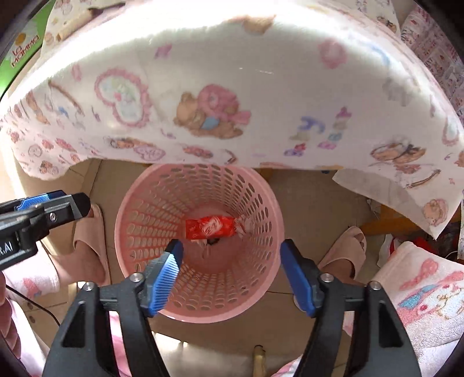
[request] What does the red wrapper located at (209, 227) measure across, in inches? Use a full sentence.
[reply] The real width of the red wrapper located at (209, 227) is roughly 2.0 in.
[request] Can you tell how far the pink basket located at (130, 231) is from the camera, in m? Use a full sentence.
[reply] The camera is separated from the pink basket located at (130, 231) by 0.248 m.
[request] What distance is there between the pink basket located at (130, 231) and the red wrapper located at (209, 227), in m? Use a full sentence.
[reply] The distance separating the pink basket located at (130, 231) and the red wrapper located at (209, 227) is roughly 0.198 m.
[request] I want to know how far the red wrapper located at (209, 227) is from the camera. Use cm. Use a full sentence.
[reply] The red wrapper located at (209, 227) lies at roughly 41.3 cm from the camera.
